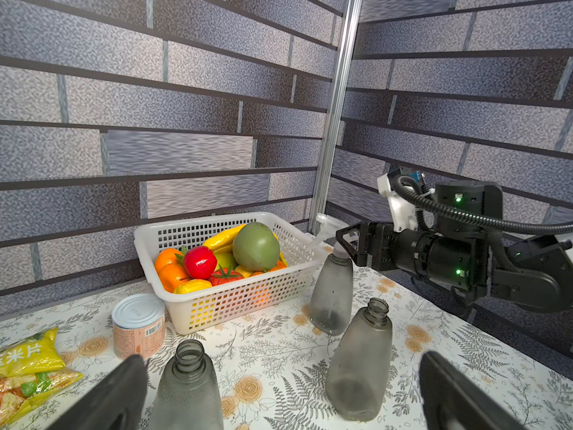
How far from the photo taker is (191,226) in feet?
2.135

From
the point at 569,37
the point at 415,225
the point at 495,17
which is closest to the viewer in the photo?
the point at 415,225

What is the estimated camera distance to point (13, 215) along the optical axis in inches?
17.88

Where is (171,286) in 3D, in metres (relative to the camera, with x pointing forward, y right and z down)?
(0.524, -0.216, 0.125)

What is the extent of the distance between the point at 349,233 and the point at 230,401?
11.31 inches

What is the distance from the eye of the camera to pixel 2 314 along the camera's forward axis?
0.484 metres

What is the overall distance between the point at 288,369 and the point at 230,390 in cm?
9.7

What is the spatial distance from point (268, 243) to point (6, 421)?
1.326ft

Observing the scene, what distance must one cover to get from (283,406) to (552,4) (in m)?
0.807

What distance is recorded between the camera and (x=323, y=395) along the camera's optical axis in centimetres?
42.6

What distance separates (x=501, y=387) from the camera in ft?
1.605

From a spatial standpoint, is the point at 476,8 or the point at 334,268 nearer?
the point at 334,268

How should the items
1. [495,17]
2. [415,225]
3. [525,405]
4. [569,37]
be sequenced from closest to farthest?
[415,225], [525,405], [569,37], [495,17]

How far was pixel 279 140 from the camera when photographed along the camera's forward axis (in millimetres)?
808

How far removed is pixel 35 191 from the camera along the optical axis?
0.465 metres

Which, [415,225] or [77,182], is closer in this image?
[415,225]

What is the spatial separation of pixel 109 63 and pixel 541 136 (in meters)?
0.830

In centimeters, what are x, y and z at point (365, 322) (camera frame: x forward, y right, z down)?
(37.5, 10.4, 13.1)

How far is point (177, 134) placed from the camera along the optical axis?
1.975 feet

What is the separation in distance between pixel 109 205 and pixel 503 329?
35.17 inches

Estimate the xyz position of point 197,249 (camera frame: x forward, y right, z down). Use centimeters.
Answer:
(52.2, -16.7, 6.0)

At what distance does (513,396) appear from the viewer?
474 mm

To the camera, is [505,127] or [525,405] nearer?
[525,405]
